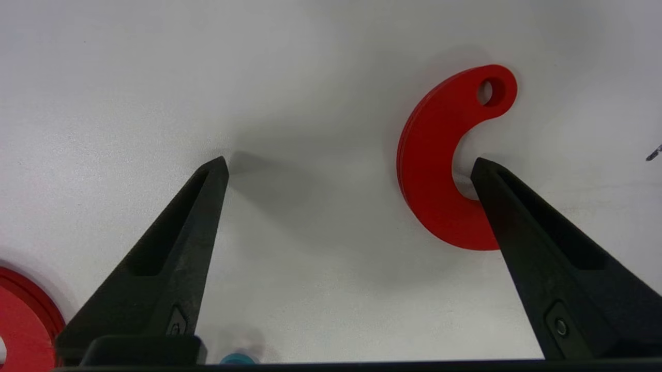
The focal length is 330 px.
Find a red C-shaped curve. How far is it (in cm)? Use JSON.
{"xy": [449, 111], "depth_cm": 11.8}
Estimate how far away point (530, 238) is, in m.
0.09
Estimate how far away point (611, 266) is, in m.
0.07
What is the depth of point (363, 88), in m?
0.12
